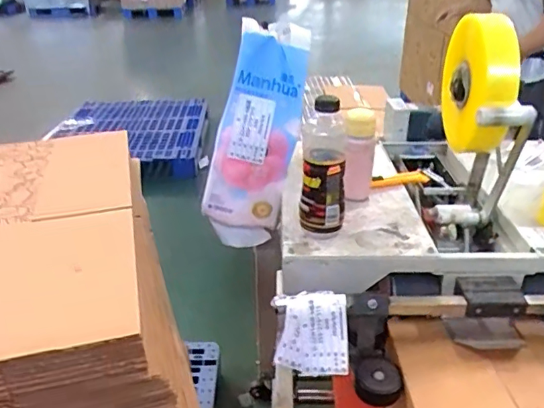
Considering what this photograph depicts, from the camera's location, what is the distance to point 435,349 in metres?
0.811

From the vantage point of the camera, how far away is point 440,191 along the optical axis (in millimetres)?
1080

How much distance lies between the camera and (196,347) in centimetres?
175.1

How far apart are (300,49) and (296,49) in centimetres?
1.5

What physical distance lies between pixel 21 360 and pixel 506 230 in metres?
0.839

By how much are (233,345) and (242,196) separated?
1.135 meters

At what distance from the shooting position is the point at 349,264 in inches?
33.35

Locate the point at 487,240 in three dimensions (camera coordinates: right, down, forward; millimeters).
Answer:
(414, 70, 965)

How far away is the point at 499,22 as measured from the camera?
77.4 centimetres

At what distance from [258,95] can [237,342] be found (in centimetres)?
127.2

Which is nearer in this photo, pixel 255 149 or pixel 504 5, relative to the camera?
pixel 255 149

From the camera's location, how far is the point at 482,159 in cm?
95.0

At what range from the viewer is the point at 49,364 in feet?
1.632

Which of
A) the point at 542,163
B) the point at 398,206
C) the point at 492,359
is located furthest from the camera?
the point at 542,163

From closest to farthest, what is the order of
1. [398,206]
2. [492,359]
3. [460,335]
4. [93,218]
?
[93,218]
[492,359]
[460,335]
[398,206]

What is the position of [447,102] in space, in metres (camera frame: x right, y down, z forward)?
(0.328, -0.190, 0.939)

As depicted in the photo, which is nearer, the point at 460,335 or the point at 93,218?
the point at 93,218

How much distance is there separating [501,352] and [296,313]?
13.03 inches

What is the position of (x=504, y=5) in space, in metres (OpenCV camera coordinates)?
(1.056, -0.902, 2.291)

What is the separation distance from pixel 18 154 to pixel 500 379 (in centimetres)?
85.6

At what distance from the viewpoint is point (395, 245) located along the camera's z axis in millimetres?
866

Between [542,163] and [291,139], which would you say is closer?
[291,139]

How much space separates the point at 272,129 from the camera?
1028 millimetres
